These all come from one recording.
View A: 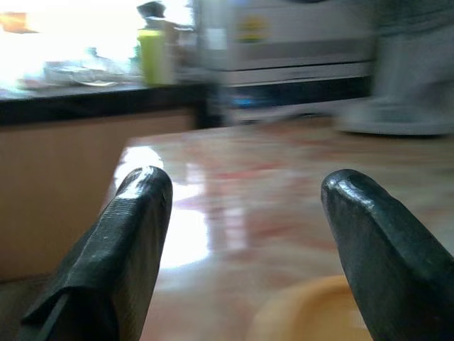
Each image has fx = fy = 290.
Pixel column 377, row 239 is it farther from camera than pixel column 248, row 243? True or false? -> false
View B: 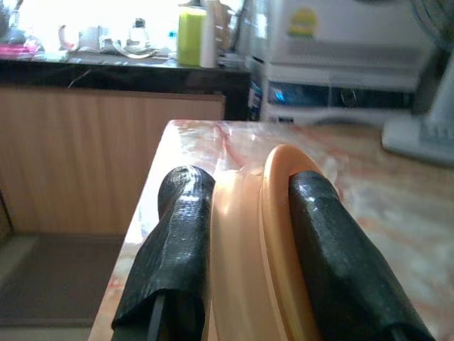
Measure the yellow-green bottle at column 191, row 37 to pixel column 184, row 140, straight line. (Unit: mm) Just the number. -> 577
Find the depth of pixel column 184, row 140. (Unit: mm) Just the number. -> 616
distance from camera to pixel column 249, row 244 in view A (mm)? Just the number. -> 306
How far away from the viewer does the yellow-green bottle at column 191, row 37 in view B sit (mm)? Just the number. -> 1021
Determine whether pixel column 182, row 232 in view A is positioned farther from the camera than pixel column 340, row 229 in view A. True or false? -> true
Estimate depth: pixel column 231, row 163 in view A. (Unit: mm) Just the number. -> 526
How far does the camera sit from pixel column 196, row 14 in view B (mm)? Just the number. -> 983
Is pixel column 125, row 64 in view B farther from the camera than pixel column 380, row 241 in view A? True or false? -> true
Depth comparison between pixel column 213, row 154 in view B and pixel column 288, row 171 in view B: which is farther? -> pixel column 213, row 154 in view B
